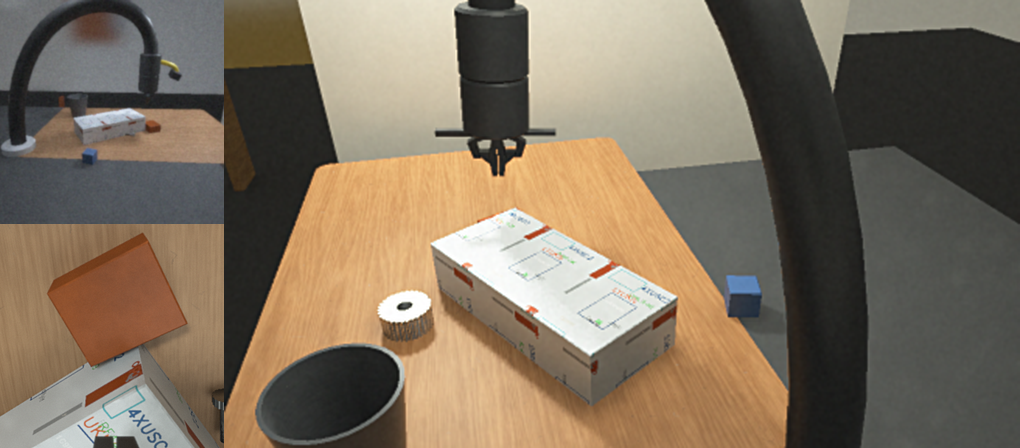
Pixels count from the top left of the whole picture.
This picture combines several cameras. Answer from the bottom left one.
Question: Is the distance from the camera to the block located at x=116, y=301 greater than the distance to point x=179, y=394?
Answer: No.

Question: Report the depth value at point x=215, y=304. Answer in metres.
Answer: Looks like 0.196 metres.

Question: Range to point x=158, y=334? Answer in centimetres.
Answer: Roughly 17.3 centimetres from the viewpoint.

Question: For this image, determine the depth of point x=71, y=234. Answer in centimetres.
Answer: 17.9 centimetres, roughly.

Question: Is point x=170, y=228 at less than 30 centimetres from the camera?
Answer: Yes.

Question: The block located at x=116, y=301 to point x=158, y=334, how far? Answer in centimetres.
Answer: Around 2.6 centimetres, point to point.

